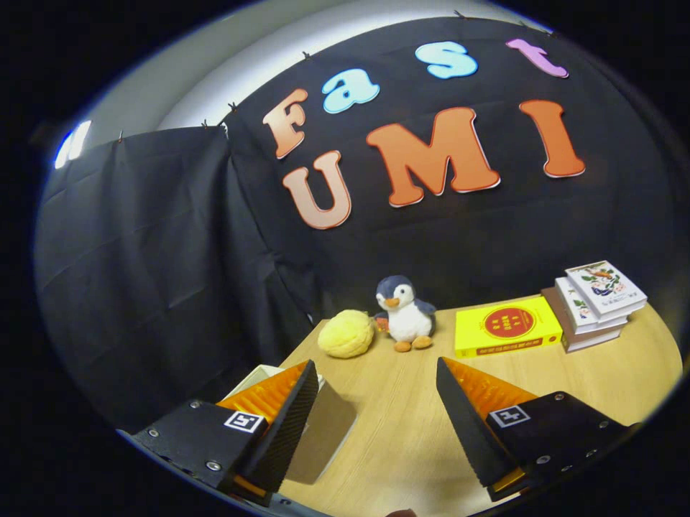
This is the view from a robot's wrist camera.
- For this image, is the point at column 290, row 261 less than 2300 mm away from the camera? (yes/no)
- yes
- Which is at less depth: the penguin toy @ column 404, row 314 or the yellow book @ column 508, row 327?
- the yellow book
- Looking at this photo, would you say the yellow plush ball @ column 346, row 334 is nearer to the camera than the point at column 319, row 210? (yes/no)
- yes
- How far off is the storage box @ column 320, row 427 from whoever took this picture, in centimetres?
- roughly 30.2 cm
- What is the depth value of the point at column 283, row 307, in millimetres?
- roughly 1137 mm
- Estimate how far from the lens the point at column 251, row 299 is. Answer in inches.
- roughly 42.9 in
